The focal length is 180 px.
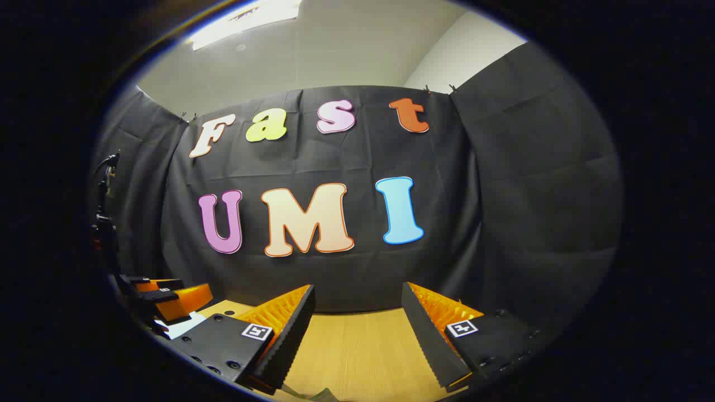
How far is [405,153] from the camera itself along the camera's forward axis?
78.7 cm

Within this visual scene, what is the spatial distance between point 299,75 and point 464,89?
80.36 inches

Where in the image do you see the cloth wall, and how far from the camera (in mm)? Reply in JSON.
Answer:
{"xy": [502, 223], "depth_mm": 638}

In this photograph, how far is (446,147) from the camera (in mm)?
810

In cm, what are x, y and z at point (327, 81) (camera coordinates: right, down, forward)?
(-43.5, -195.4, 189.3)

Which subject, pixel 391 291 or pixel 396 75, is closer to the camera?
pixel 391 291

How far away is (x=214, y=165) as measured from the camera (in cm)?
66.5

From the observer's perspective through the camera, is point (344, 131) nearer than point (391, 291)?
No

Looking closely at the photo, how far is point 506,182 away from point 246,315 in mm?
981

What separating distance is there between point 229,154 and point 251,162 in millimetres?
160

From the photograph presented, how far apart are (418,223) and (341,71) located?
236.0 cm

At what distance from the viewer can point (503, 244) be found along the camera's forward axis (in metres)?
0.614

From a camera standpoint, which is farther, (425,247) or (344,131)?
(344,131)

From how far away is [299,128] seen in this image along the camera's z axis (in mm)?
759

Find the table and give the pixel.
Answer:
(357,346)

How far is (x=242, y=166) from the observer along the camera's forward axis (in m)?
0.689

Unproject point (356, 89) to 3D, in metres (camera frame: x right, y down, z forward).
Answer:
(-0.014, -0.805, 0.872)

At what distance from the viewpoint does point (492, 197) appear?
0.707m

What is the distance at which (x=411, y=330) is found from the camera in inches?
18.59
